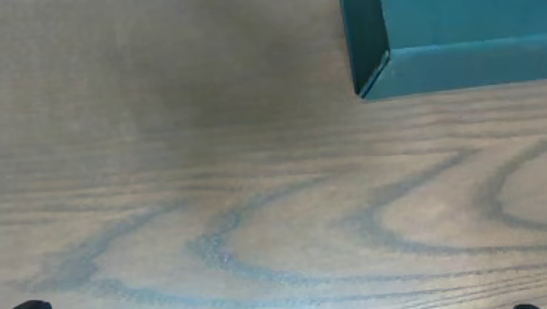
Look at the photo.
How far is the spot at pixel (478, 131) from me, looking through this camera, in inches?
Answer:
14.3 inches
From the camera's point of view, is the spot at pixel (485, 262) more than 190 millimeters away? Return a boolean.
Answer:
true
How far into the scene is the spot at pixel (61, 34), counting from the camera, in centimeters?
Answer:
35.9 centimeters
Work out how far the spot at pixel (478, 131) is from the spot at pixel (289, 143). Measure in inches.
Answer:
5.7 inches
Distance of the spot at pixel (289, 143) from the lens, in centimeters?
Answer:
35.3 centimeters
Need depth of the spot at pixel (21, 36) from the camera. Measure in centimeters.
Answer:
35.8 centimeters
